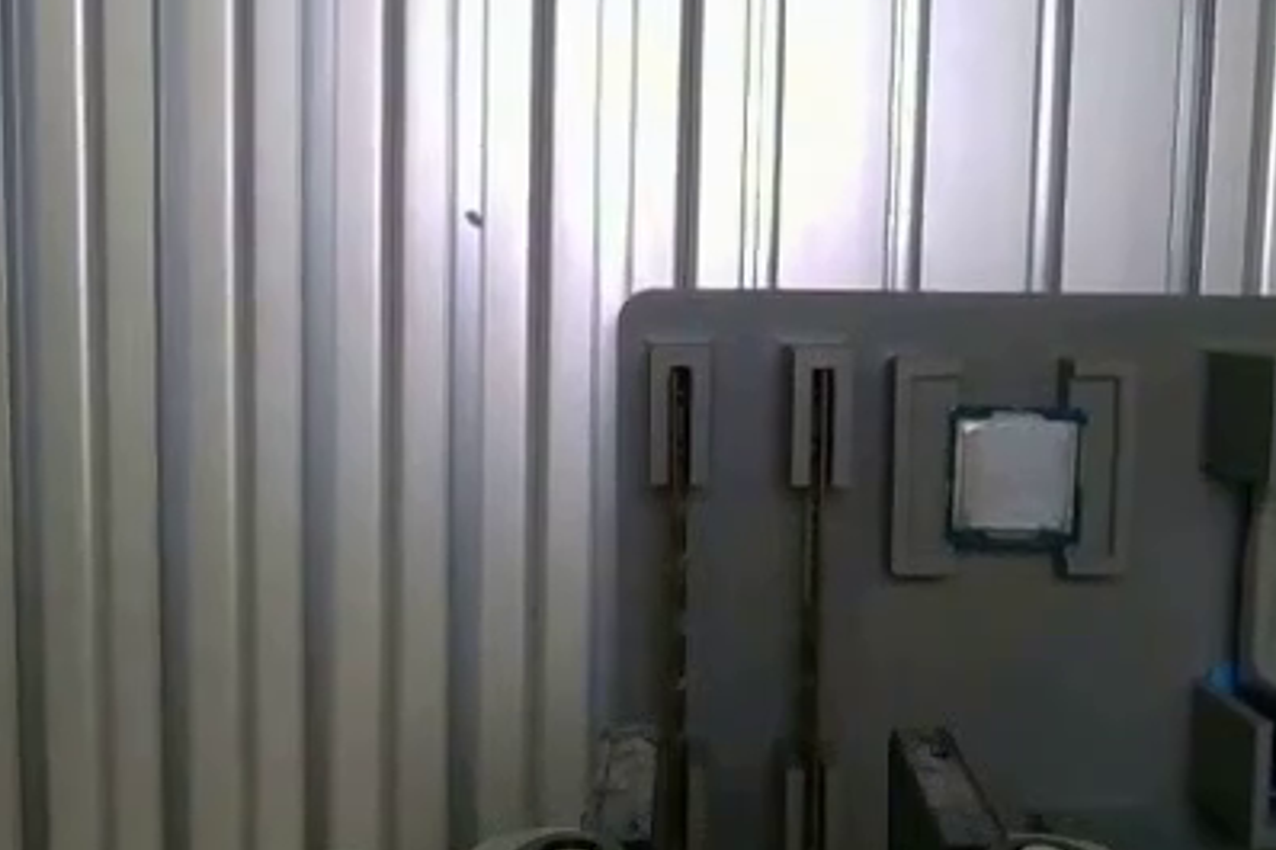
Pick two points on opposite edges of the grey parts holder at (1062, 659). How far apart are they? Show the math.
Actual size ≈ 16.8 cm
Edge pixels: (621, 596), (1233, 603)
Size in the image = sqrt((1233 - 621)^2 + (603 - 596)^2) = 612 px
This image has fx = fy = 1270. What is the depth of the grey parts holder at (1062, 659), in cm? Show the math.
Depth = focal length * actual size / size in the image = 1270 * 16.8 / 612 = 34.9 cm
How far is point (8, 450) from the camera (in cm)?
34.2
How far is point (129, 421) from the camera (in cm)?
34.2
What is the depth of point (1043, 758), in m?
0.351
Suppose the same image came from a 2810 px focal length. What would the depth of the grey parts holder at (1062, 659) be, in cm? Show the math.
Depth = focal length * actual size / size in the image = 2810 * 16.8 / 612 = 77.1 cm
